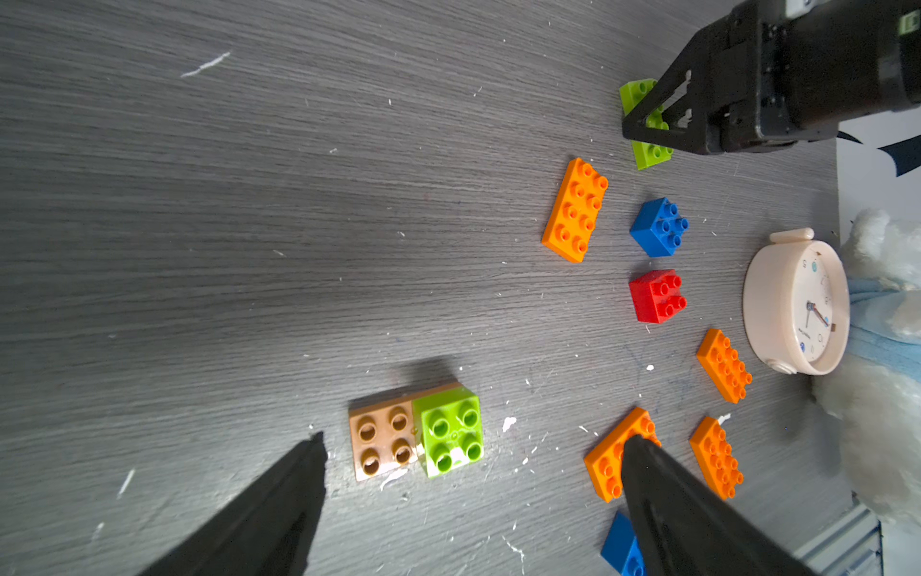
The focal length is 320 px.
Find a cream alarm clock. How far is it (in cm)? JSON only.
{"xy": [797, 304], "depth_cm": 31.1}
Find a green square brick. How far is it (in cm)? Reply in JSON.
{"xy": [450, 432], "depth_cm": 16.3}
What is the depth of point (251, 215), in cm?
15.5
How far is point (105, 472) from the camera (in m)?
0.13
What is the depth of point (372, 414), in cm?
16.6
